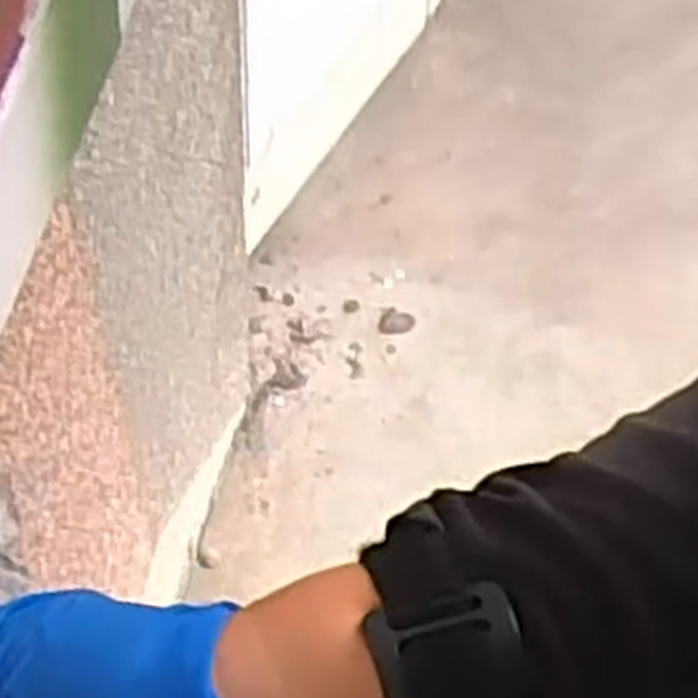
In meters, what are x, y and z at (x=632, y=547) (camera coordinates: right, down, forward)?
(0.068, 0.048, 0.314)

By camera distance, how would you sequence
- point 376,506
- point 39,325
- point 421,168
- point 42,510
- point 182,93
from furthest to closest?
point 421,168 > point 376,506 > point 182,93 > point 42,510 > point 39,325

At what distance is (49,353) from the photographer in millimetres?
710

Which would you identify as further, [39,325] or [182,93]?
[182,93]

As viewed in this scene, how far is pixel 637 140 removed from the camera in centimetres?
178.4

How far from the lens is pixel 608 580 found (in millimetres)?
312

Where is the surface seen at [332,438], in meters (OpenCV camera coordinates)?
(-0.019, 0.104, 1.495)

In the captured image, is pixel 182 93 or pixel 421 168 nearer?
pixel 182 93

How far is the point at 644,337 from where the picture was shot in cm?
162.0

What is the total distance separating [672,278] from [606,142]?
8.55 inches

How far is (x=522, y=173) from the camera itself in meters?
1.72

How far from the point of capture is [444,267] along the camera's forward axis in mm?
1632

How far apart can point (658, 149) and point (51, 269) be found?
1250 millimetres

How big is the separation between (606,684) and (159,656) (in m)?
0.11

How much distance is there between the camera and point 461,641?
1.017ft

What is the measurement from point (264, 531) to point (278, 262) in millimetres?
348

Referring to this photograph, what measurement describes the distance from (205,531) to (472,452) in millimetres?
319

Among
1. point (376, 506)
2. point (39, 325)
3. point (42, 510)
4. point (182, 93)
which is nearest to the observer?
point (39, 325)

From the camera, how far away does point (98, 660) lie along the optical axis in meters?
0.32

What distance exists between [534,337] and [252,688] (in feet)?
4.33

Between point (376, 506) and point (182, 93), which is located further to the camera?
point (376, 506)

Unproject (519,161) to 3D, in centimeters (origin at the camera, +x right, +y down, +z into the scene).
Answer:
(21.5, -23.3, 172.9)

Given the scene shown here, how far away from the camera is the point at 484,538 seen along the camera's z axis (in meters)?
0.33
